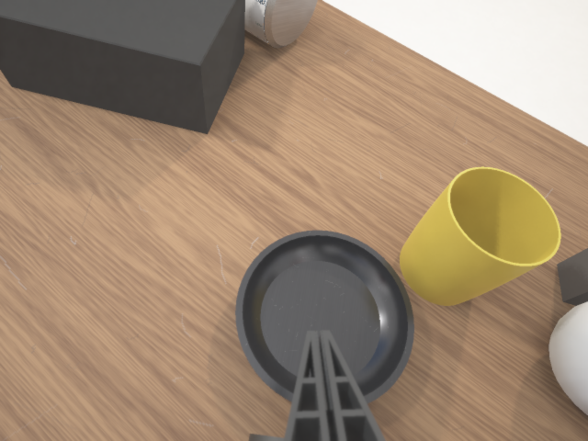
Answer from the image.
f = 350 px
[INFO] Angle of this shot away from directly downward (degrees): 32
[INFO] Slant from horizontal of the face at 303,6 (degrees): 90
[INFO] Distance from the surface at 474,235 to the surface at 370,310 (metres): 0.085
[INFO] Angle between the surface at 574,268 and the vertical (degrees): 0
